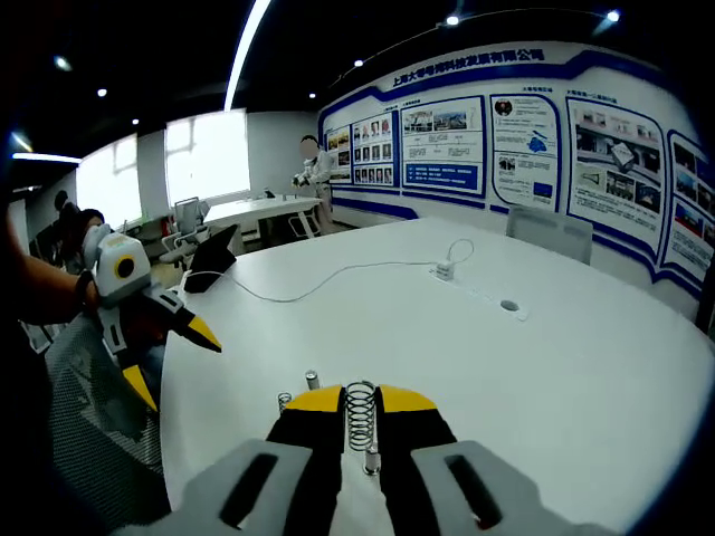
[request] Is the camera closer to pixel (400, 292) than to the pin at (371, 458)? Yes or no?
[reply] no
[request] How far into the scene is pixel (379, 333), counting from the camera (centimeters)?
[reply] I'd say 35.5 centimeters.
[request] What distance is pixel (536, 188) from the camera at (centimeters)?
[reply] Pixel (536, 188) sits about 151.0 centimeters away.
